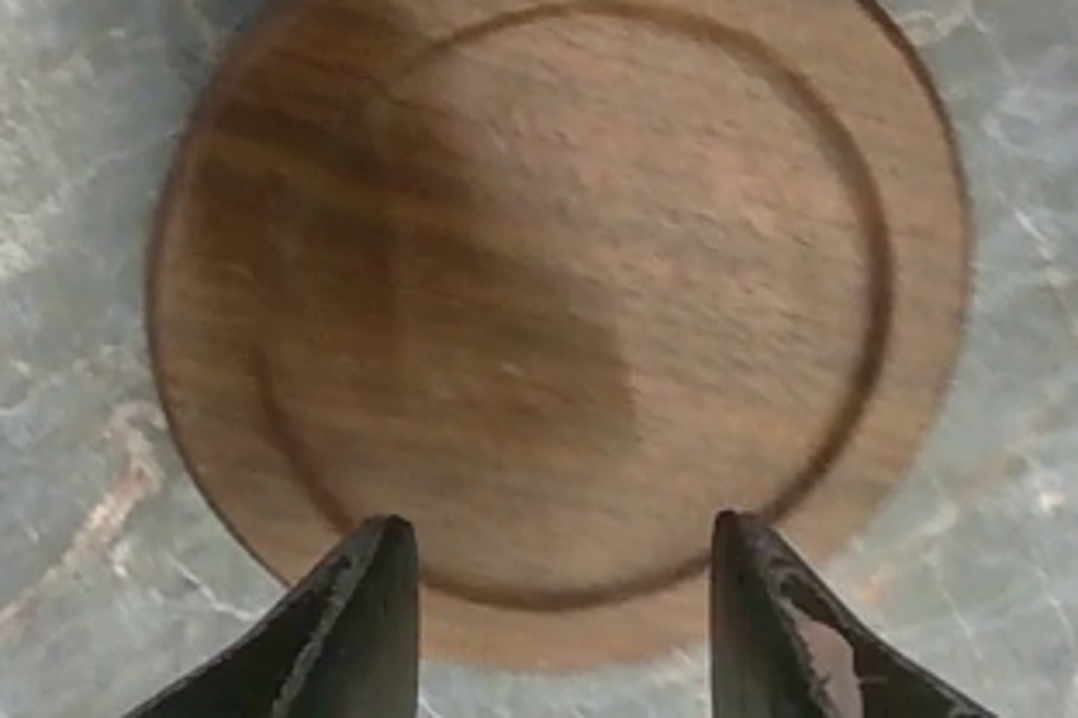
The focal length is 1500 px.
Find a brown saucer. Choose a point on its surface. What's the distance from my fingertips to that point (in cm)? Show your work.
Where the fingertips would meet: pixel (555, 555), depth ≈ 14.9 cm
Brown saucer: pixel (558, 274), depth ≈ 16.0 cm
Ahead = object depth − fingertip depth = 16.0 − 14.9 = 1.1 cm
Right of the fingertips ≈ 0.0 cm
Down from the fingertips ≈ -2.9 cm
Straight-line distance = √(ahead² + right² + down²) = √(1.1² + 0.0² + (-2.9)²) = 3.1 cm
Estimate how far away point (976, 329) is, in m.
0.178
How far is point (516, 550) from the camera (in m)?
0.170
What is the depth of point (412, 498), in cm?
16.5
